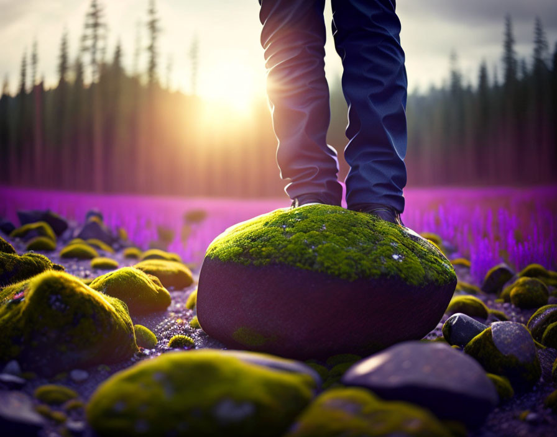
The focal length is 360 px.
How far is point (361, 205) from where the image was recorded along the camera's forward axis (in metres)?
2.43

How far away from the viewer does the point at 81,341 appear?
161cm

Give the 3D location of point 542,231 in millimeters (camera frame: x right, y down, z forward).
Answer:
(2901, 147, 4008)

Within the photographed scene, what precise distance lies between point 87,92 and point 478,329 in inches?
683

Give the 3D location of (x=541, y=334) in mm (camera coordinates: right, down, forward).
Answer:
(1725, 760, 2389)

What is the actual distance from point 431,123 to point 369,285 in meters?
12.9

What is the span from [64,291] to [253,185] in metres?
11.7

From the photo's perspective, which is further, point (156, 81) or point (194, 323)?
point (156, 81)

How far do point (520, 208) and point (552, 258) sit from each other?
44.2 inches

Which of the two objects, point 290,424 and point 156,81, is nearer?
point 290,424

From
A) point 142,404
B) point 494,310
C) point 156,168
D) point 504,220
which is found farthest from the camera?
point 156,168

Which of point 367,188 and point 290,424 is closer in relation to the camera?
point 290,424

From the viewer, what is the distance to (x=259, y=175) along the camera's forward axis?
13367 mm

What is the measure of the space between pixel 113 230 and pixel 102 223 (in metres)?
0.26

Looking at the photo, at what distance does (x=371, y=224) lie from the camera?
7.19 ft

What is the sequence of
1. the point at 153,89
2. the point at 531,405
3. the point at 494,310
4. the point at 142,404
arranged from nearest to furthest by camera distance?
the point at 142,404, the point at 531,405, the point at 494,310, the point at 153,89

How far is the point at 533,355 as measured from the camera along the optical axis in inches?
69.4

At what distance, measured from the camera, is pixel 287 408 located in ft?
3.55

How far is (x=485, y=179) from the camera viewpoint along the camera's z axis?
29.9 ft

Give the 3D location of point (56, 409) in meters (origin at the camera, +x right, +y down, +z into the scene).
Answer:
(-0.80, 0.70, 1.32)

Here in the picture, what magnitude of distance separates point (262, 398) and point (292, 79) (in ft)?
6.72

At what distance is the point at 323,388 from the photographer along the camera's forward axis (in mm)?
1632

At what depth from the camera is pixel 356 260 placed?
73.9 inches
